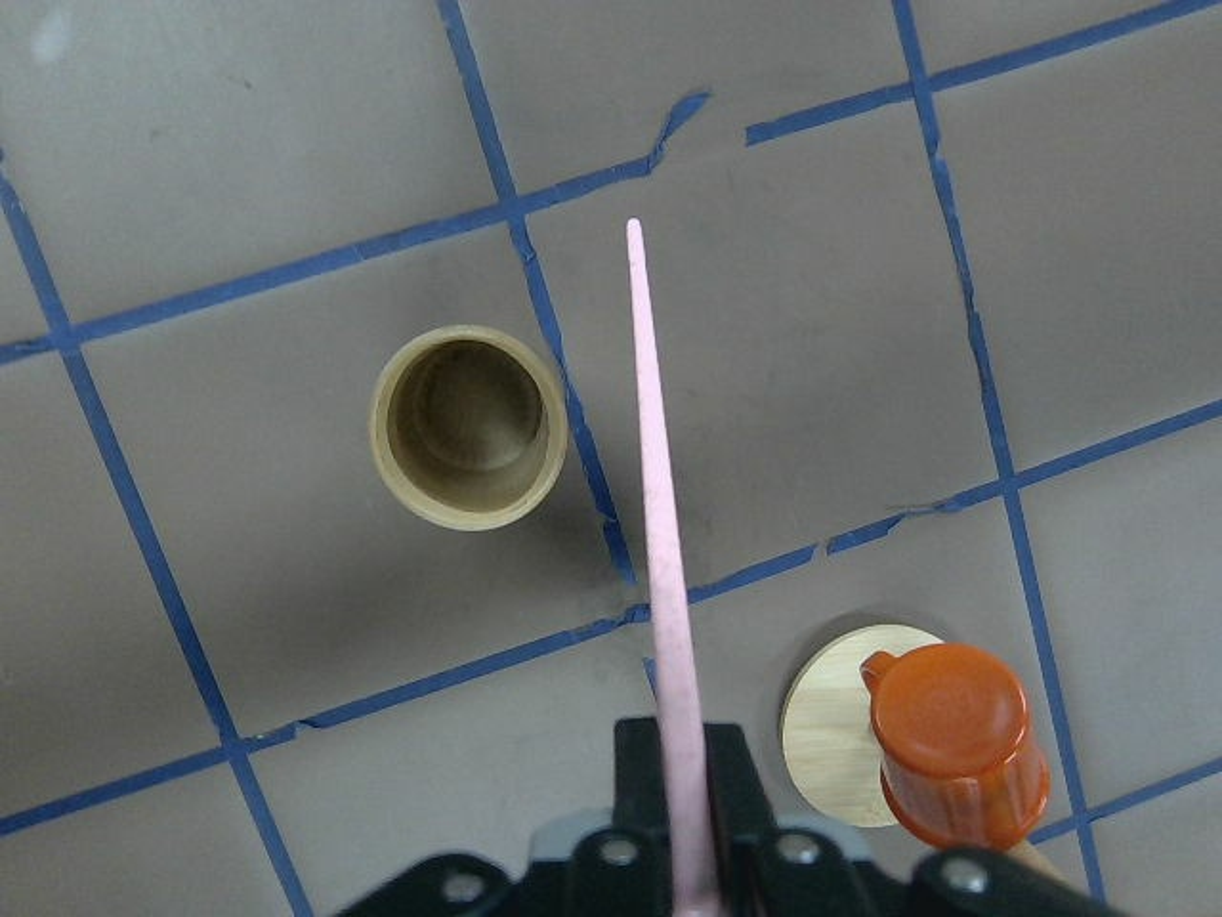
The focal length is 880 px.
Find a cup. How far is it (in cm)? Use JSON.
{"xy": [468, 428], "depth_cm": 48.5}
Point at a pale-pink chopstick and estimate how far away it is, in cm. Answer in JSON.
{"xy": [684, 765], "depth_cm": 14.3}
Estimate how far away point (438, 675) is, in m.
0.505
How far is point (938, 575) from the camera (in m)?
0.538
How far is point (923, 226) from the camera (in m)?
0.505
